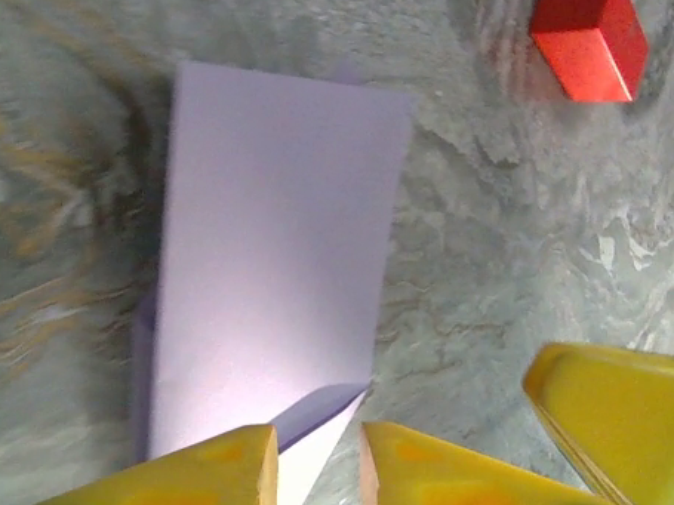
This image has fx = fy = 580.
How much distance separates the camera from the red block @ [588, 36], in m? No need to be exact. Number only. 0.24
The red block @ [588, 36]: lateral and vertical shift needed to align the TCP, in m? No need to be exact. Number only. Count right and up as positive. (0.11, 0.04)
how far till the fingertips are even with the paper @ [257, 332]
In m, please. No need to be exact. Number only. 0.07
